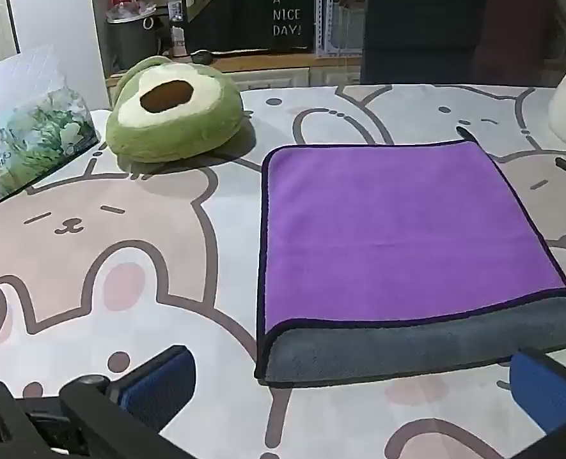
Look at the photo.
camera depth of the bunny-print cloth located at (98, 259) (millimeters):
465
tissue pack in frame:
yes
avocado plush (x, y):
(172, 119)
